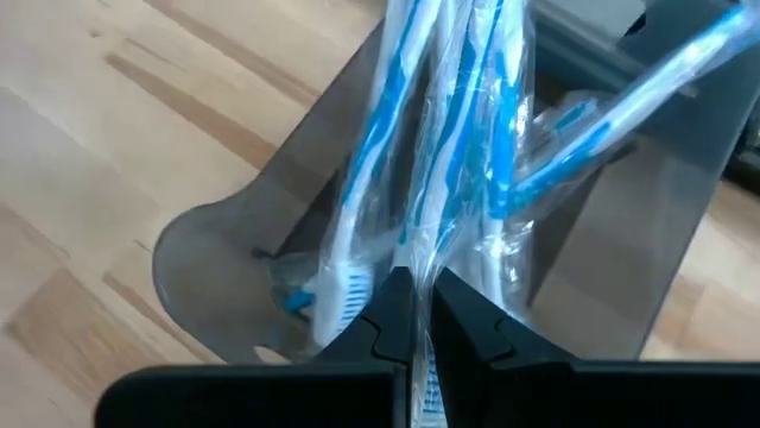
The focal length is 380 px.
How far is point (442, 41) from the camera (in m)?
0.135
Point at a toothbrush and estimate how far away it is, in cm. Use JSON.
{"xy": [732, 35], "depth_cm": 12.9}
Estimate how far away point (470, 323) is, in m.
0.069
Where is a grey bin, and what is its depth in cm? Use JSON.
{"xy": [613, 238], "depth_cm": 19.8}
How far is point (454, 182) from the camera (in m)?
0.131
